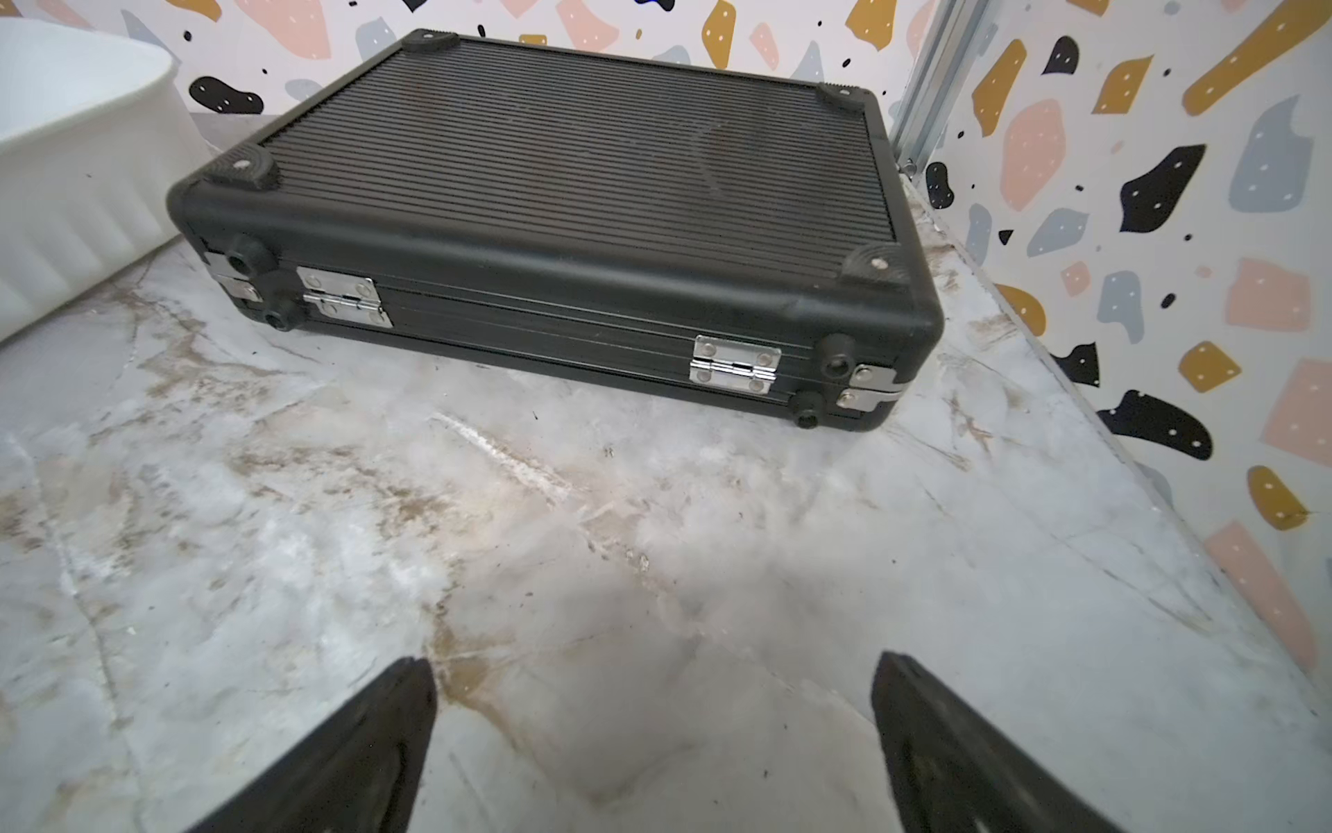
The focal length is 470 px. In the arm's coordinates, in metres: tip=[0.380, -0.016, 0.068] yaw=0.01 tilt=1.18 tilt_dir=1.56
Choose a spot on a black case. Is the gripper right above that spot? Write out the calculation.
Black case: at (649, 227)
Spot straight below the gripper: (648, 733)
Gap right in the image ≈ -0.006 m
Gap up in the image ≈ 0.144 m
Image right, in the arm's axes = (cos(yaw), sin(yaw)) = (cos(0.01), sin(0.01)) = (1.000, 0.010)
Image up, in the arm's axes = (-sin(yaw), cos(yaw)) = (-0.010, 1.000)
Move = gap right · image right + gap up · image up = -0.006 · (1.000, 0.010) + 0.144 · (-0.010, 1.000) = (-0.007, 0.144) m
Target = tip + move = (0.380, -0.016) + (-0.007, 0.144) = (0.373, 0.128) m
Distance to move = √((-0.007)² + 0.144²) = 0.144 m
Lined up (within 0.02 m)? 0.144 ≥ 0.02, so no
